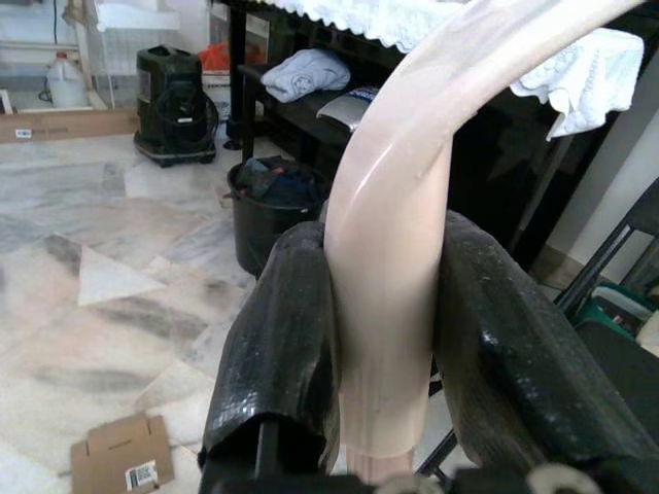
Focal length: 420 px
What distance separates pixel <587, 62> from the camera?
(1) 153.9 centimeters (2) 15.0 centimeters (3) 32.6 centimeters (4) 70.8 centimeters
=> 4
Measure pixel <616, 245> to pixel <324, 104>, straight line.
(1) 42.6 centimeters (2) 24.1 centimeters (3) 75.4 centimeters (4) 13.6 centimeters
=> 3
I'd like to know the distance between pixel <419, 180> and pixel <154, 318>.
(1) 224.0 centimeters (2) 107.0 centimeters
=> 2
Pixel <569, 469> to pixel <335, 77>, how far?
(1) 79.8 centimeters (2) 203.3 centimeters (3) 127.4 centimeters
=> 3
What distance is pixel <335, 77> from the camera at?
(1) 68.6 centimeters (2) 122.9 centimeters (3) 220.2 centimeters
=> 2
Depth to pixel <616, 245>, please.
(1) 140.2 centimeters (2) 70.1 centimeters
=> 2
